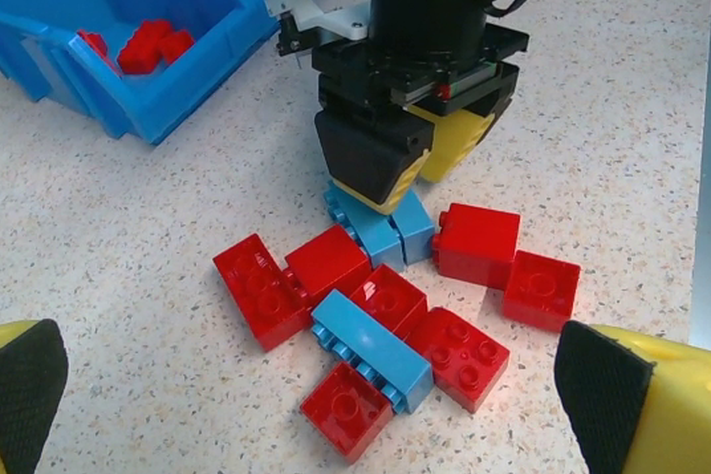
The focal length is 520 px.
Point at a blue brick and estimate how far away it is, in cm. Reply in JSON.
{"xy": [348, 331], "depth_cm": 26.0}
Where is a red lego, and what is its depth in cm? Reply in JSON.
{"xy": [345, 406], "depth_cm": 24.5}
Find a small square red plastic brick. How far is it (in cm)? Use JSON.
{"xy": [539, 295], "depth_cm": 25.9}
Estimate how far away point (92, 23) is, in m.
0.574
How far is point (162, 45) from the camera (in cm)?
49.4
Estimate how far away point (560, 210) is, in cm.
31.5
